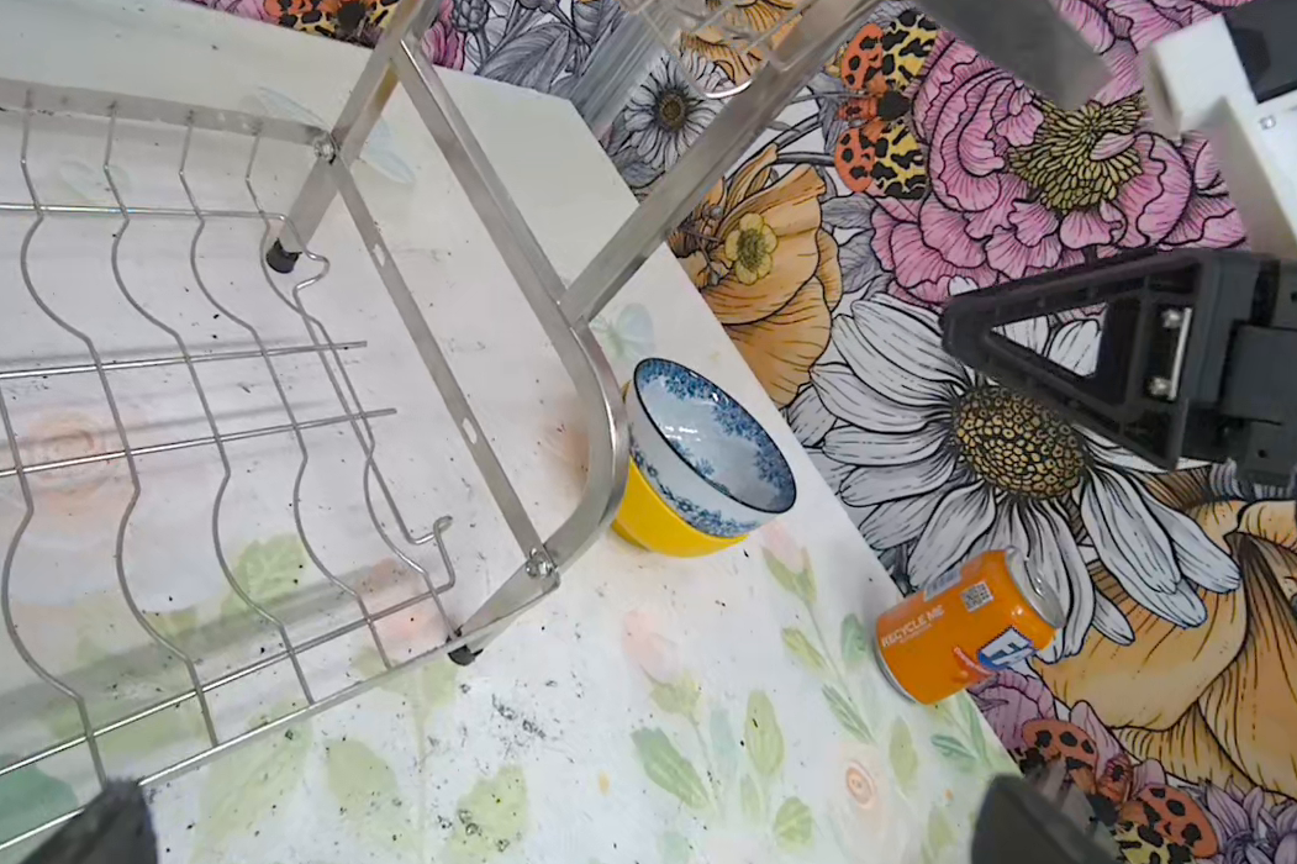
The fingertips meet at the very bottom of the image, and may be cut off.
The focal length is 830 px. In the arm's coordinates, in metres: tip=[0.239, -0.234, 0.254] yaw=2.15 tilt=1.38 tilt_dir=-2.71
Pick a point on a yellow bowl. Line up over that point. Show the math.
Yellow bowl: pixel (653, 527)
Where the gripper would land: below the image
Offset right in the image ≈ 0.207 m
Offset up in the image ≈ 0.269 m
Image right, in the arm's axes = (cos(yaw), sin(yaw)) = (cos(2.15), sin(2.15)) = (-0.547, 0.837)
Image up, in the arm's axes = (-sin(yaw), cos(yaw)) = (-0.837, -0.547)
Move = offset right × image right + offset up × image up = 0.207 × (-0.547, 0.837) + 0.269 × (-0.837, -0.547) = (-0.338, 0.026) m
Target = tip + move = (0.239, -0.234) + (-0.338, 0.026) = (-0.099, -0.208) m
Length of the move = √((-0.338)² + 0.026²) = 0.339 m
Lined up to begin with (within 0.02 m)? 0.339 ≥ 0.02, so no
